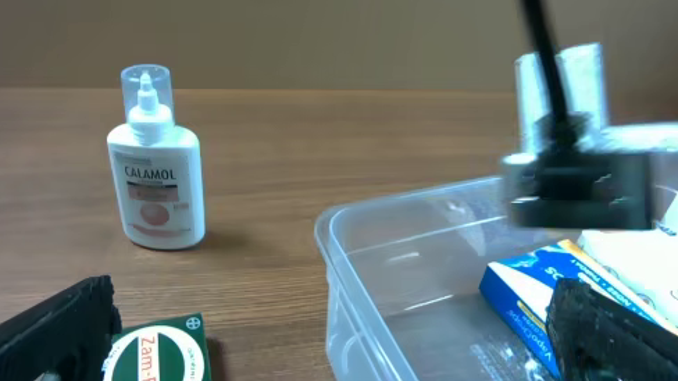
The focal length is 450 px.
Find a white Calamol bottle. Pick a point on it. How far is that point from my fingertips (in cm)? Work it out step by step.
Where the fingertips would meet: at (329, 300), depth ≈ 9.5 cm
White Calamol bottle: at (156, 182), depth ≈ 30.8 cm
Forward = object depth - fingertip depth = 30.8 - 9.5 = 21.3 cm
Right of the fingertips ≈ -12.1 cm
Down from the fingertips ≈ -0.5 cm
Straight-line distance = √(forward² + right² + down²) = √(21.3² + (-12.1)² + (-0.5)²) = 24.5 cm
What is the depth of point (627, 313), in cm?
7.4
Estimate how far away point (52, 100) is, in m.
0.543
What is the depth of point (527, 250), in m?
0.329
